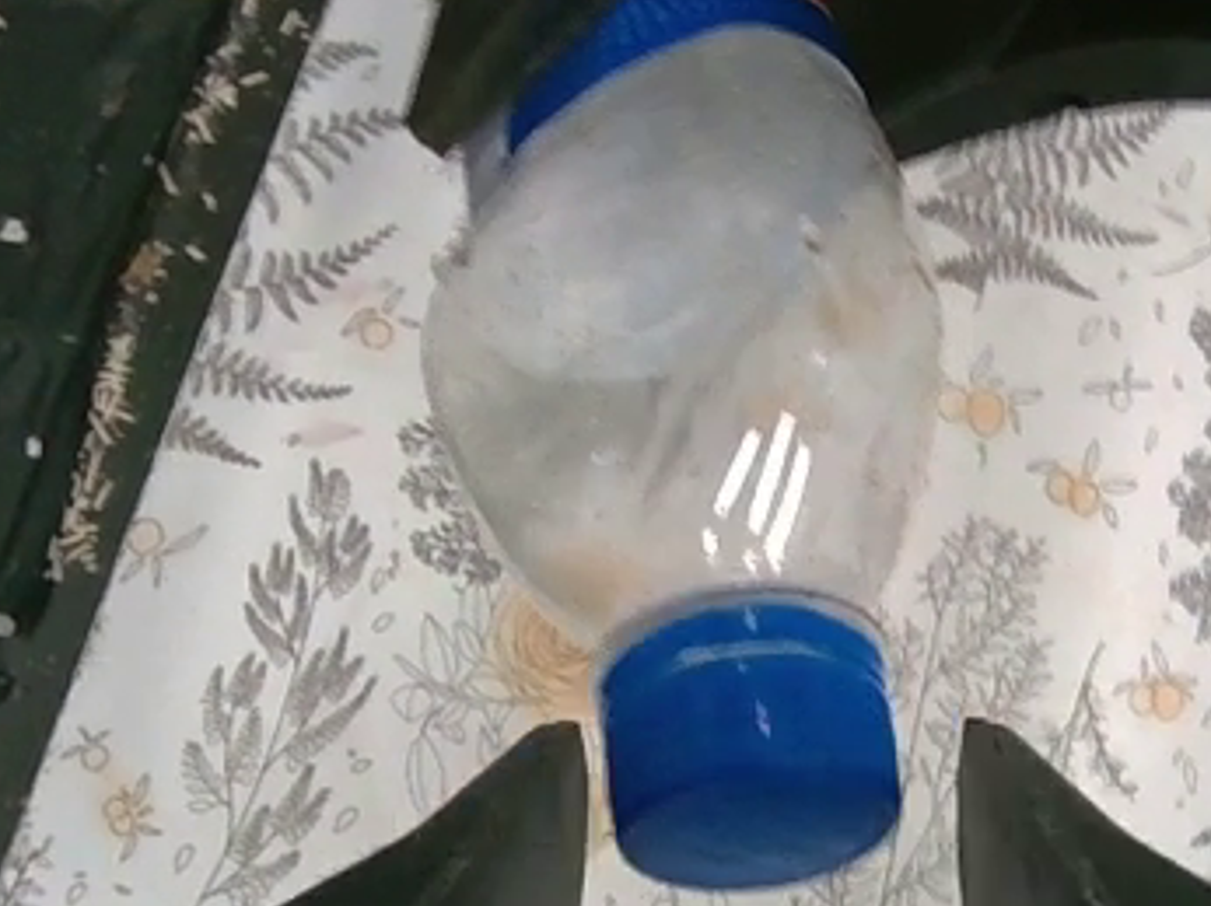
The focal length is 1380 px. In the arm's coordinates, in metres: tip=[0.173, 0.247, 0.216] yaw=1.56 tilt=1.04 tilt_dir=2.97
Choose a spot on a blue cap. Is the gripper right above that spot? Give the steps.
Blue cap: pixel (750, 718)
Where the gripper would land: (772, 755)
Offset right in the picture ≈ -0.007 m
Offset up in the picture ≈ 0.003 m
Picture right, in the arm's axes = (cos(yaw), sin(yaw)) = (cos(1.56), sin(1.56)) = (0.011, 1.000)
Picture up, in the arm's axes = (-sin(yaw), cos(yaw)) = (-1.000, 0.011)
Move = offset right × picture right + offset up × picture up = -0.007 × (0.011, 1.000) + 0.003 × (-1.000, 0.011) = (-0.003, -0.007) m
Goal = tip + move = (0.173, 0.247) + (-0.003, -0.007) = (0.170, 0.240) m
Length of the move = √((-0.003)² + (-0.007)²) = 0.008 m
Lined up (within 0.02 m)? 0.008 < 0.02, so yes
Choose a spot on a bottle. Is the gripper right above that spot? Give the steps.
Bottle: pixel (680, 355)
Where the gripper would land: (772, 755)
Offset right in the picture ≈ -0.011 m
Offset up in the picture ≈ 0.042 m
Picture right, in the arm's axes = (cos(yaw), sin(yaw)) = (cos(1.56), sin(1.56)) = (0.011, 1.000)
Picture up, in the arm's axes = (-sin(yaw), cos(yaw)) = (-1.000, 0.011)
Move = offset right × picture right + offset up × picture up = -0.011 × (0.011, 1.000) + 0.042 × (-1.000, 0.011) = (-0.042, -0.011) m
Goal = tip + move = (0.173, 0.247) + (-0.042, -0.011) = (0.131, 0.236) m
Length of the move = √((-0.042)² + (-0.011)²) = 0.043 m
Lined up (within 0.02 m)? 0.043 ≥ 0.02, so no
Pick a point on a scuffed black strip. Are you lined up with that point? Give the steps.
Scuffed black strip: pixel (26, 204)
Where the gripper would land: (772, 755)
Offset right in the picture ≈ -0.133 m
Offset up in the picture ≈ 0.134 m
Picture right, in the arm's axes = (cos(yaw), sin(yaw)) = (cos(1.56), sin(1.56)) = (0.011, 1.000)
Picture up, in the arm's axes = (-sin(yaw), cos(yaw)) = (-1.000, 0.011)
Move = offset right × picture right + offset up × picture up = -0.133 × (0.011, 1.000) + 0.134 × (-1.000, 0.011) = (-0.135, -0.132) m
Goal = tip + move = (0.173, 0.247) + (-0.135, -0.132) = (0.038, 0.115) m
Length of the move = √((-0.135)² + (-0.132)²) = 0.189 m
Lined up (within 0.02 m)? 0.189 ≥ 0.02, so no
